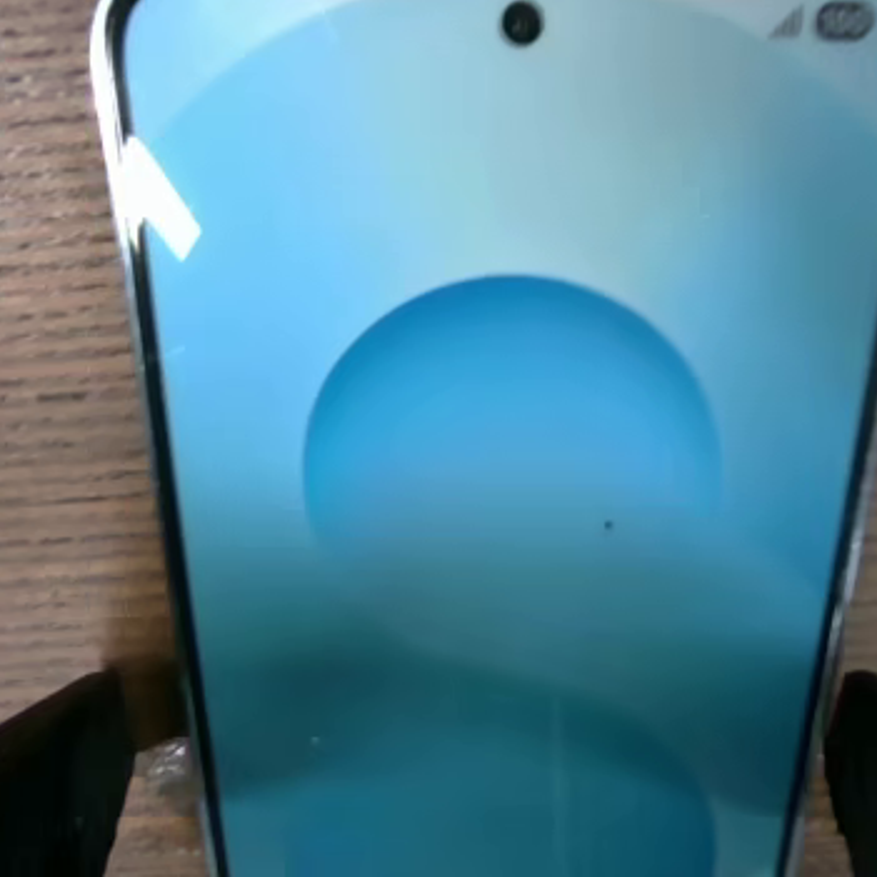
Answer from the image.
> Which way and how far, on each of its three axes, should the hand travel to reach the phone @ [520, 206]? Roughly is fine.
Right 4mm, then up 59mm, then back 2mm.
